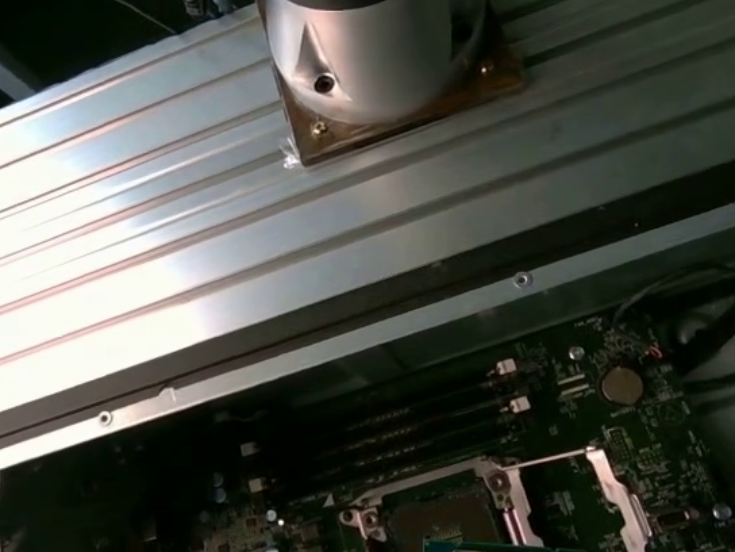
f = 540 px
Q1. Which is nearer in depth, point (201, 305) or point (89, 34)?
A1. point (201, 305)

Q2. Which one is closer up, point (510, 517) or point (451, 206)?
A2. point (510, 517)

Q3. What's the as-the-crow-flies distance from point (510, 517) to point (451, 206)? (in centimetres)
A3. 17.2

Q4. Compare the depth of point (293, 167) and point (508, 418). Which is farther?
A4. point (293, 167)

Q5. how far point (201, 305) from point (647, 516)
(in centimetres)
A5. 26.7

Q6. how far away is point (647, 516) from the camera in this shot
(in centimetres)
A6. 24.4

